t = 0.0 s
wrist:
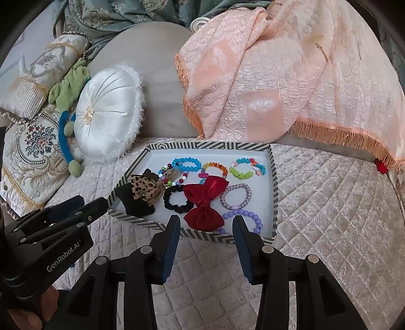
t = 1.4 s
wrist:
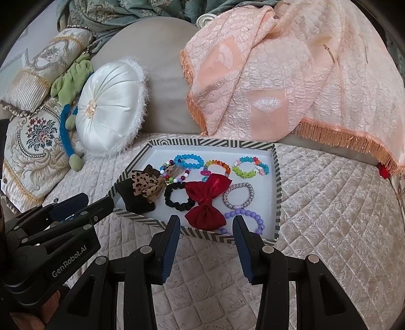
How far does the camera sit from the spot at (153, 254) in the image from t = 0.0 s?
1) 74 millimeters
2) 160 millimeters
1
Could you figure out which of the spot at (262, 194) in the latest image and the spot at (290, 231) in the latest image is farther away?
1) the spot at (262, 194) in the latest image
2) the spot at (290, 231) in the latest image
1
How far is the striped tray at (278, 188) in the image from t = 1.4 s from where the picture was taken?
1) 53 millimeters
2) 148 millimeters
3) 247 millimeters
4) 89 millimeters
3
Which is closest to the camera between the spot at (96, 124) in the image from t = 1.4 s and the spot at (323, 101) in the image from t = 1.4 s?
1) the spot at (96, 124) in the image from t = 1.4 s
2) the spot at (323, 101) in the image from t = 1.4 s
2
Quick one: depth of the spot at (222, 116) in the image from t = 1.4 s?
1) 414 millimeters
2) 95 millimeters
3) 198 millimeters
1
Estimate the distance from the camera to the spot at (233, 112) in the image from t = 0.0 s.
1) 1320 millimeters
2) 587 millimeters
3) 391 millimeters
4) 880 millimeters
3
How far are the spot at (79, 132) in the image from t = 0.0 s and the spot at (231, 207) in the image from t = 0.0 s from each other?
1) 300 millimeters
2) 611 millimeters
2
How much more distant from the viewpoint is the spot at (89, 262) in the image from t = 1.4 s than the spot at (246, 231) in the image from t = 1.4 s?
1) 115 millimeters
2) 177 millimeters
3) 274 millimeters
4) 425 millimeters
1
